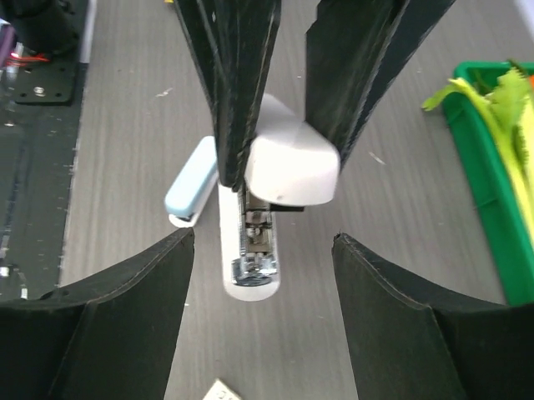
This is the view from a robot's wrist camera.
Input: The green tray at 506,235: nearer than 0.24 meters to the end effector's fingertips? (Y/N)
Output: N.
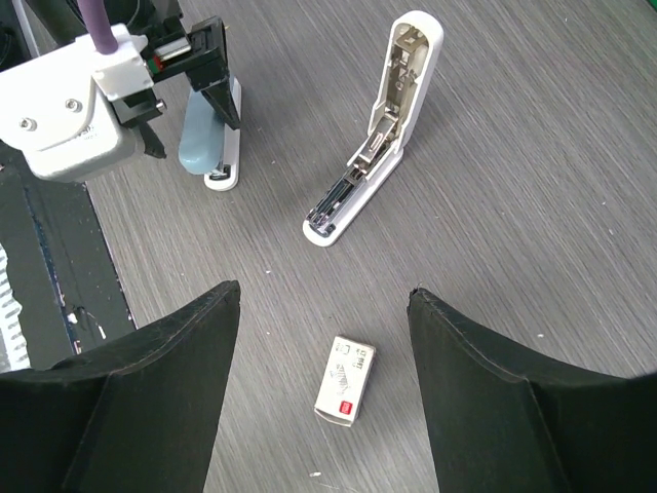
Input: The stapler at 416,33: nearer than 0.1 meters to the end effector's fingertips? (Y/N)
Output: N.
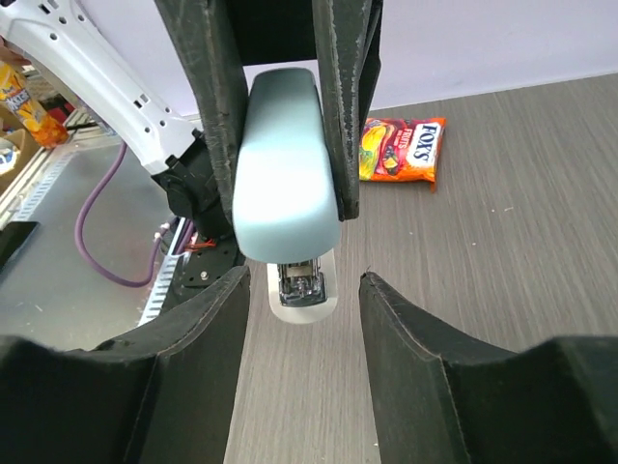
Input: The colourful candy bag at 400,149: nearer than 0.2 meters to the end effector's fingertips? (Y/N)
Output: N.
